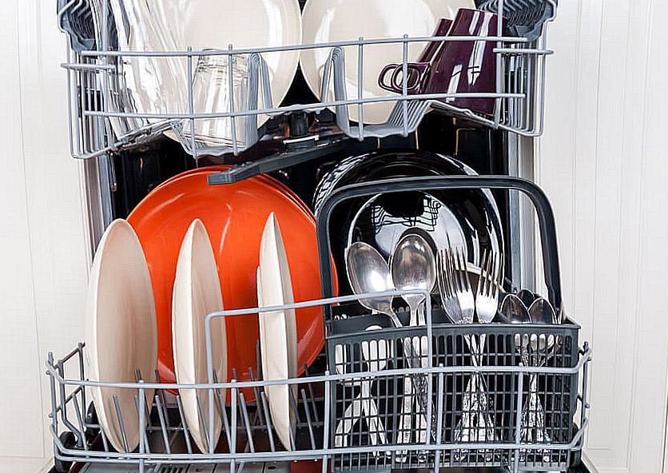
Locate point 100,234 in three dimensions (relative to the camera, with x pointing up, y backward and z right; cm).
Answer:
(0, -98, -29)

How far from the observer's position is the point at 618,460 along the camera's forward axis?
1.23 meters

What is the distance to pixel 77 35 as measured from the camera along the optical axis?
80 centimetres

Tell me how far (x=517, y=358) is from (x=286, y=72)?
0.42m

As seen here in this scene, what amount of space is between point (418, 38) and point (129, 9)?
11.1 inches

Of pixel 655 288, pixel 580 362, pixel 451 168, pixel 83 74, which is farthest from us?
pixel 655 288

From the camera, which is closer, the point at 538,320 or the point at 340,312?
the point at 538,320

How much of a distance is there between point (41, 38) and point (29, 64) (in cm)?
4

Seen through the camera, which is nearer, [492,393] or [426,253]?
[492,393]

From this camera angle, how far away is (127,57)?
78 centimetres

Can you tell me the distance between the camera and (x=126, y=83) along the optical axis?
0.78 meters

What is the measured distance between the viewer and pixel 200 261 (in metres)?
0.79

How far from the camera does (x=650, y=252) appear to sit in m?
1.19

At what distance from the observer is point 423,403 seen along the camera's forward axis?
0.72m

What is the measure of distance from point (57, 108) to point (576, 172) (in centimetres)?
75

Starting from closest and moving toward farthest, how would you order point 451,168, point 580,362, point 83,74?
point 580,362 → point 83,74 → point 451,168

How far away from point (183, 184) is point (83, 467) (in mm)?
356

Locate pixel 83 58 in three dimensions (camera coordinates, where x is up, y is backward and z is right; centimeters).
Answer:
(20, -87, -28)

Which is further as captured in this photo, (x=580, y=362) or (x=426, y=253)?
(x=426, y=253)

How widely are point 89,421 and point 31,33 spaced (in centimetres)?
56

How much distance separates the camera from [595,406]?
4.00ft

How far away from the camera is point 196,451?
837 millimetres

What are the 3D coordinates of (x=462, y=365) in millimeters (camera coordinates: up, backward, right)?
(-114, -707, 113)
